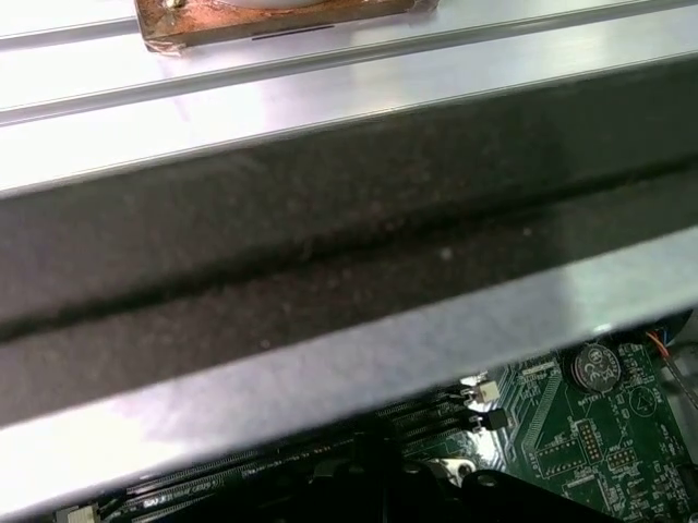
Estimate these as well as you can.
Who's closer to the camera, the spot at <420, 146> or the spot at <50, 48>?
The spot at <420, 146>
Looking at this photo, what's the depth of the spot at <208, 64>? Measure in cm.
21.7 centimeters
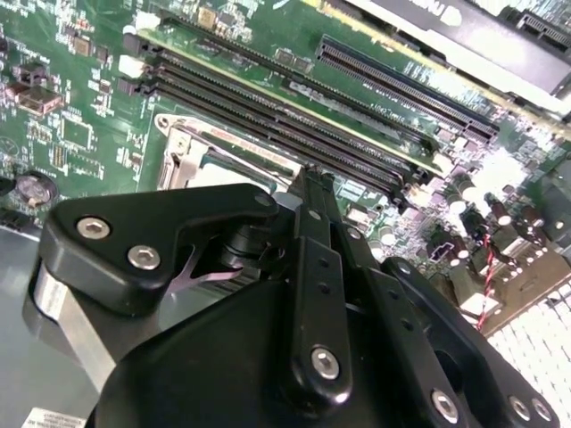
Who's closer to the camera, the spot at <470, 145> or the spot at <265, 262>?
The spot at <265, 262>
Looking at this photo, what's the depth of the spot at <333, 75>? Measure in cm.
16.0 centimeters
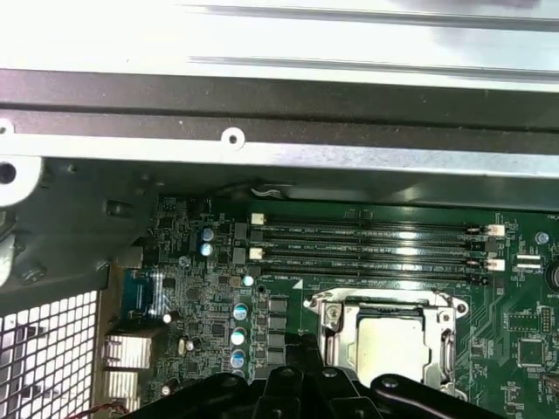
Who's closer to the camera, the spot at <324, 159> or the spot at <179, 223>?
The spot at <324, 159>
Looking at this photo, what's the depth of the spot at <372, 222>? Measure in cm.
21.9 centimeters
